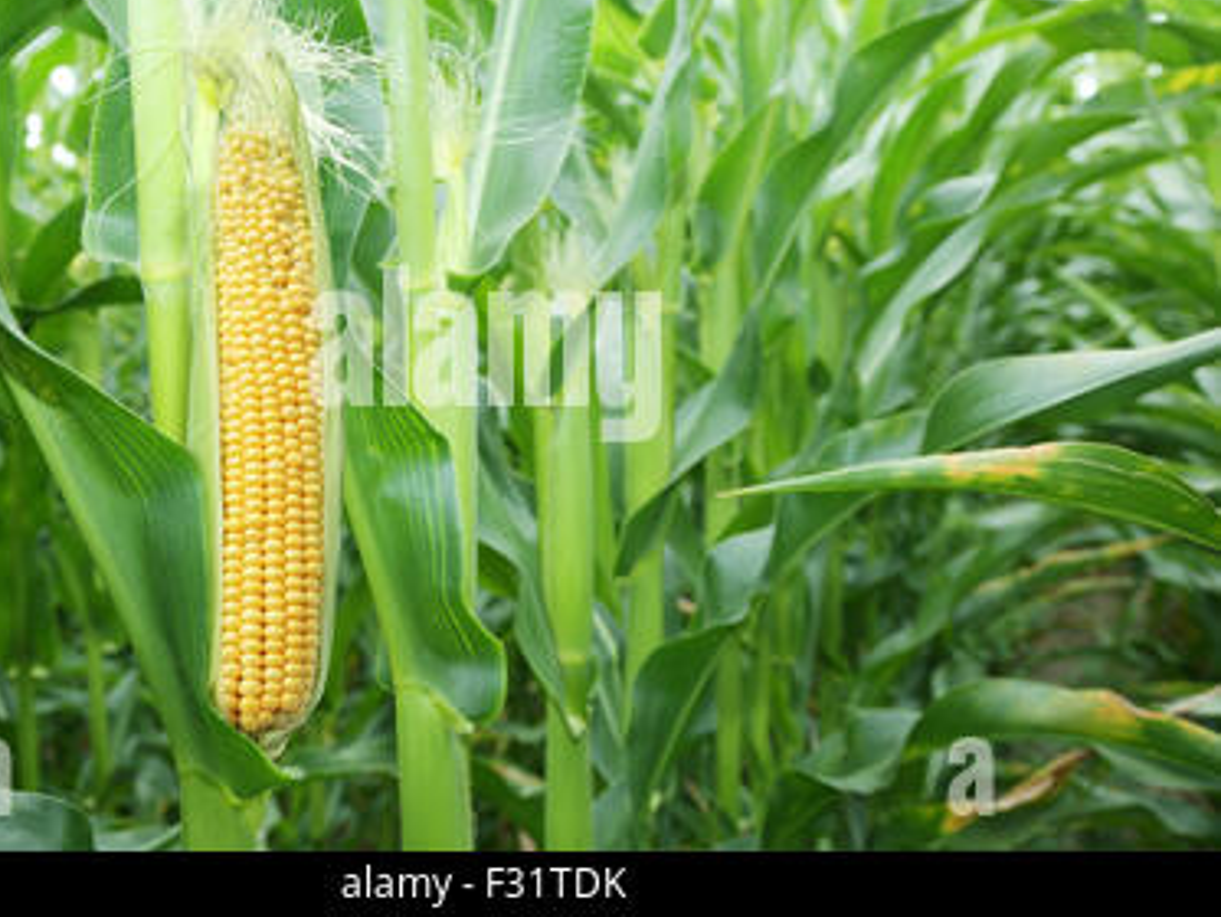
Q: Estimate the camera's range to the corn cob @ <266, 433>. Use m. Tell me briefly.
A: Maybe 0.573 m.
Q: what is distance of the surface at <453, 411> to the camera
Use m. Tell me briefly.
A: Roughly 0.641 m from the viewpoint.
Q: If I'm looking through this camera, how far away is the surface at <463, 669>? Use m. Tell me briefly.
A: Maybe 0.628 m.
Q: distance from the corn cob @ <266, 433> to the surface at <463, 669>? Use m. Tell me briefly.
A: Just about 0.117 m.
